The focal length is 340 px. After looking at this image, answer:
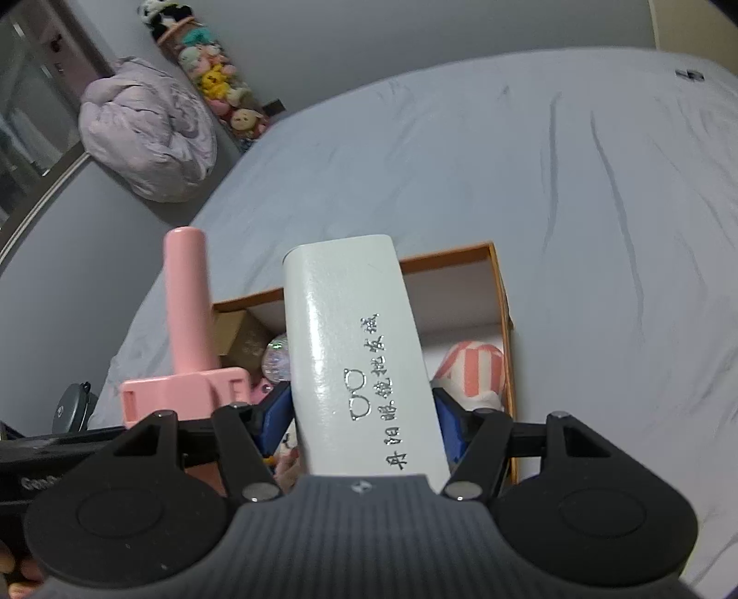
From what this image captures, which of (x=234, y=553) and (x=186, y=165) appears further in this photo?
(x=186, y=165)

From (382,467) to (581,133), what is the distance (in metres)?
0.543

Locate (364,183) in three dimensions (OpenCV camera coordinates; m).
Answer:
(-0.005, -0.211, 0.528)

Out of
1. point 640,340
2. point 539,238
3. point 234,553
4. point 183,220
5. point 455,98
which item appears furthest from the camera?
point 183,220

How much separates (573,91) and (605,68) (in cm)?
19.2

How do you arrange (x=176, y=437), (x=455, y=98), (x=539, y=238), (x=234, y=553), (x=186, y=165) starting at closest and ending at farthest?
(x=234, y=553) → (x=176, y=437) → (x=539, y=238) → (x=455, y=98) → (x=186, y=165)

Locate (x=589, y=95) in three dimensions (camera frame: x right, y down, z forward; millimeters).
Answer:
(414, -408, 445)

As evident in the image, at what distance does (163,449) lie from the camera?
0.065m

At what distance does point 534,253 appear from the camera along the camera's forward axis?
1.069 ft

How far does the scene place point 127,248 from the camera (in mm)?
1247

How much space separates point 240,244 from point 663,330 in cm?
63.2

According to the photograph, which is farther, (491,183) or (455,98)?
(455,98)

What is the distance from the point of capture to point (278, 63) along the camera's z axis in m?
1.408

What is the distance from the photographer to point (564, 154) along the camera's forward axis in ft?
1.269

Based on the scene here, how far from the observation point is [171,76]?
3.998 feet

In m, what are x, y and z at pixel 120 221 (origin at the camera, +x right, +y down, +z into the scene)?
(-1.100, -0.412, 1.204)

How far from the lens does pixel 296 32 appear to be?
1237mm

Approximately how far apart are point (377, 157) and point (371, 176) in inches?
2.31

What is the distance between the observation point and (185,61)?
1.257 metres

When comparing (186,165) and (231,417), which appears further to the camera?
(186,165)

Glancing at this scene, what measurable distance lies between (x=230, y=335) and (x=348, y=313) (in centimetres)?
23.6

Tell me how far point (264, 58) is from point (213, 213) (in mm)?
1270

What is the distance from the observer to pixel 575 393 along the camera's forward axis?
23.6 cm
